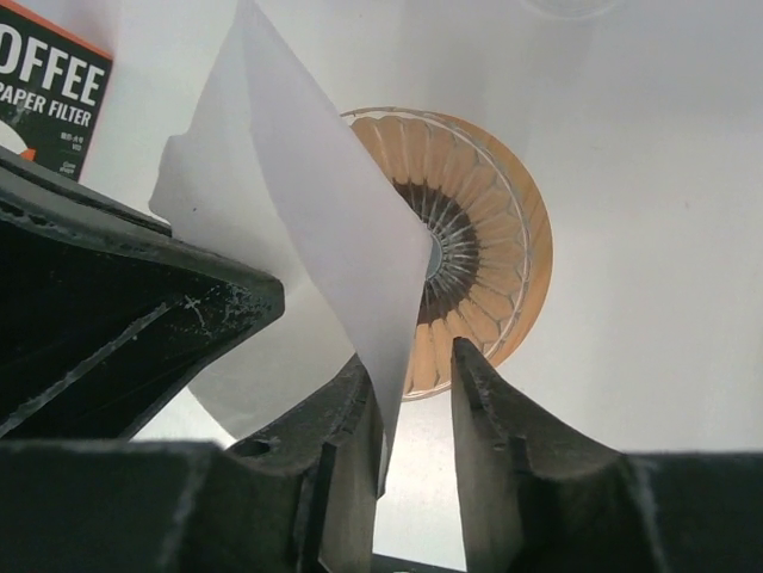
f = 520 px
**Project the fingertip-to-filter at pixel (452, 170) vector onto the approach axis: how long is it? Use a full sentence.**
Along the gripper's pointing direction, the filter at pixel (452, 170) lies ahead of the fingertips by 8.8 centimeters.

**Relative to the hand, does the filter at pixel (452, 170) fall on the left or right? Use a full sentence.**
Compared with the jaws, the filter at pixel (452, 170) is off to the right.

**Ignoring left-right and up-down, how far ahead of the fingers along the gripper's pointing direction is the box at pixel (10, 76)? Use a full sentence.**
The forward distance from the fingertips along the gripper's pointing direction to the box at pixel (10, 76) is 21.3 centimeters.

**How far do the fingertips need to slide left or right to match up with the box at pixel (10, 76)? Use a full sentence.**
Measured left/right from the fingertips, the box at pixel (10, 76) sits 25.0 centimeters to the left.

